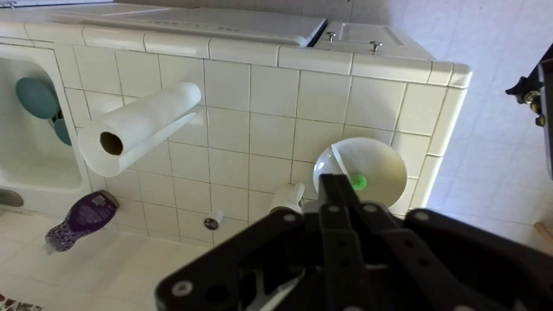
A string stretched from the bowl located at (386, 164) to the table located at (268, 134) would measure 0.29 m.
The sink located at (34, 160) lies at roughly 1.16 m from the camera.
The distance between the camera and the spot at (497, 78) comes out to 1.52 m.
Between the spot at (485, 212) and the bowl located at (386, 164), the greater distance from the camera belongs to the spot at (485, 212).
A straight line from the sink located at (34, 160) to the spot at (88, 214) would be 0.47 m long.
